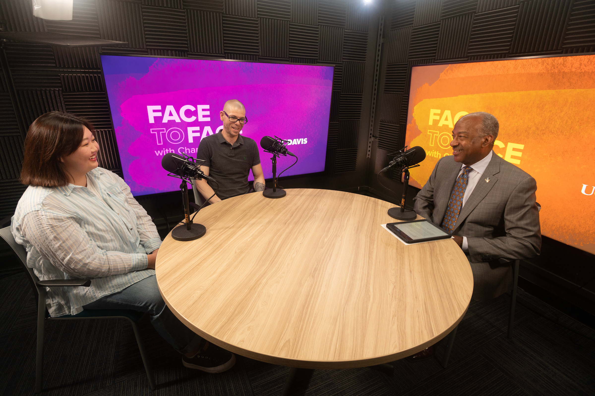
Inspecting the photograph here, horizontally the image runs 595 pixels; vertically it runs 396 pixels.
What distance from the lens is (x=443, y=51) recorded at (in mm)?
3324

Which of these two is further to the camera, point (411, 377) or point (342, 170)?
point (342, 170)

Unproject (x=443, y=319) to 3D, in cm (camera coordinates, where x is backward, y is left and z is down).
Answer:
(-101, -53, 44)

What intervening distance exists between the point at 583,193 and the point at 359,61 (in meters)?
3.09

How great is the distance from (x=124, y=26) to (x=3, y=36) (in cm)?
94

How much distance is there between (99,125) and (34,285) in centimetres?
202

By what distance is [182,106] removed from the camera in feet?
9.96

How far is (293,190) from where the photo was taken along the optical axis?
2.45m

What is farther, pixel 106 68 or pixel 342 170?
pixel 342 170

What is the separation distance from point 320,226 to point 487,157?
1.25 meters

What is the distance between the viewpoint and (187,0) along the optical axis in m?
2.95

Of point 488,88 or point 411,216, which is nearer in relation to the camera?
point 411,216

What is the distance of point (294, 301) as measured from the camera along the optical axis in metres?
1.08

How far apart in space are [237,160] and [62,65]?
73.6 inches

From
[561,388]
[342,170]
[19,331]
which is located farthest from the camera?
[342,170]

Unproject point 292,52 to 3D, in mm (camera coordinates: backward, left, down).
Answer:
(-3621, 66, -1890)

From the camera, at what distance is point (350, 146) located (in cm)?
447

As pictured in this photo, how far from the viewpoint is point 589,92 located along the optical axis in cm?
212

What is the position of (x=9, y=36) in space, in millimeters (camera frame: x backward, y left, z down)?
(-2178, 2260, -1265)

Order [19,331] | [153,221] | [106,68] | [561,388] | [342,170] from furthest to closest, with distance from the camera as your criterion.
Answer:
[342,170] → [153,221] → [106,68] → [19,331] → [561,388]

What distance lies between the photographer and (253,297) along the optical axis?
1.10m

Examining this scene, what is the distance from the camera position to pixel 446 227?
80.7 inches

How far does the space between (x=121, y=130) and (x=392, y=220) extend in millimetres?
2770
